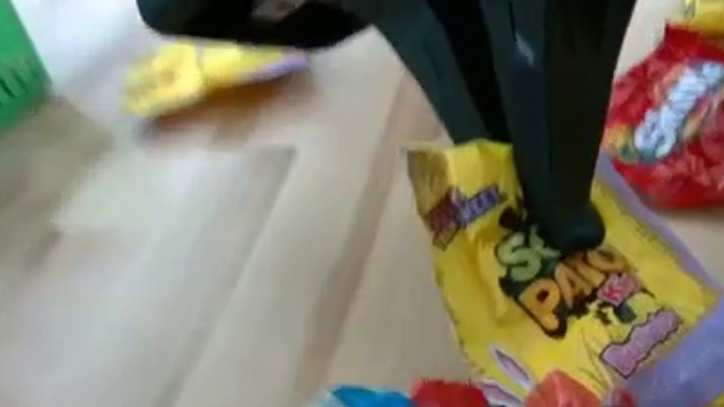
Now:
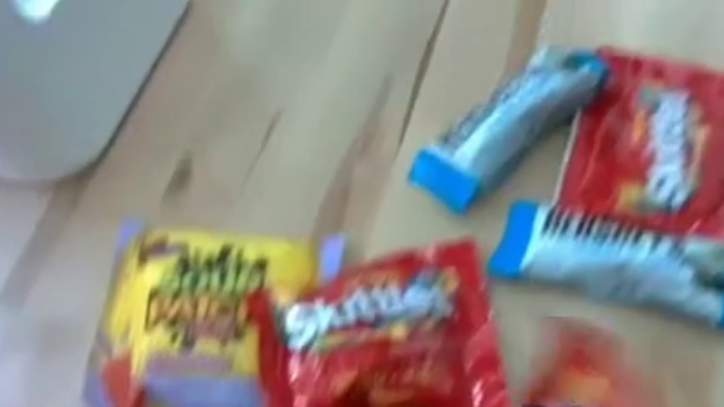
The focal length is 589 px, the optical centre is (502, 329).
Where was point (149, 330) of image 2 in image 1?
out of view
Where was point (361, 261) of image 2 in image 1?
out of view
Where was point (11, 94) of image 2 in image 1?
out of view
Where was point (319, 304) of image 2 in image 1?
out of view
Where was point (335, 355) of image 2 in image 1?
out of view
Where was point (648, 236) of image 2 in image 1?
out of view
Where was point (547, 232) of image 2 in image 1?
out of view
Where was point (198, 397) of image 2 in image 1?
out of view
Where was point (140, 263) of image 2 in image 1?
out of view
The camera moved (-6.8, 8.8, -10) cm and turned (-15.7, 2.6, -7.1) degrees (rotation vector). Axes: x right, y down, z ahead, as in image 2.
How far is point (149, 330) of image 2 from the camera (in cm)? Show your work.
Match in image 1: out of view, so can't triangulate
Depth ≈ 18.9 cm
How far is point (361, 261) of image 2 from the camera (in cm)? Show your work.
Match in image 1: out of view, so can't triangulate
Depth ≈ 21.8 cm
